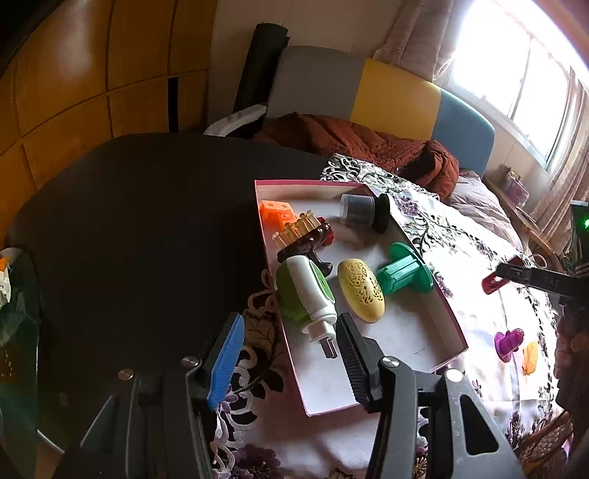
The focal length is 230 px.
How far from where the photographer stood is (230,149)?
1.500ft

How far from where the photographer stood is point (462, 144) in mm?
741

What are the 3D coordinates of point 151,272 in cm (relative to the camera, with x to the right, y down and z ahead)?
(-15.6, 1.7, 22.2)

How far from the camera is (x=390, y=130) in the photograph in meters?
0.808

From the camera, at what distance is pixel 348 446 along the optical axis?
0.135 metres

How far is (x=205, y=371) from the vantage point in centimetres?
7.1

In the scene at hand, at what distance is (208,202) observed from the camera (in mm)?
316

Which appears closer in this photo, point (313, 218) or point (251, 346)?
point (251, 346)

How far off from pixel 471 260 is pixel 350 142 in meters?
0.547

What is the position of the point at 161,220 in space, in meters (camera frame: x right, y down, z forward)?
(-0.179, -0.052, 0.278)

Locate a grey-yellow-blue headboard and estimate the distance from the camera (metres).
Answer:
(387, 96), 0.730 metres

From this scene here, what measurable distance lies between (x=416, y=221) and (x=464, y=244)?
0.445 feet

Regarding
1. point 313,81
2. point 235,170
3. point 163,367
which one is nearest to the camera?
point 163,367

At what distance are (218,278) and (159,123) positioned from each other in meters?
1.062

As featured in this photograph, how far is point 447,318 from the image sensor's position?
0.674 feet

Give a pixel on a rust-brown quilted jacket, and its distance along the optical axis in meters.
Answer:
[372, 147], 0.704 meters

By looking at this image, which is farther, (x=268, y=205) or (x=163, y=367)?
(x=268, y=205)

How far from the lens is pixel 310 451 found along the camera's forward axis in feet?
0.434

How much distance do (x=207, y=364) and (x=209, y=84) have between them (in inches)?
60.99
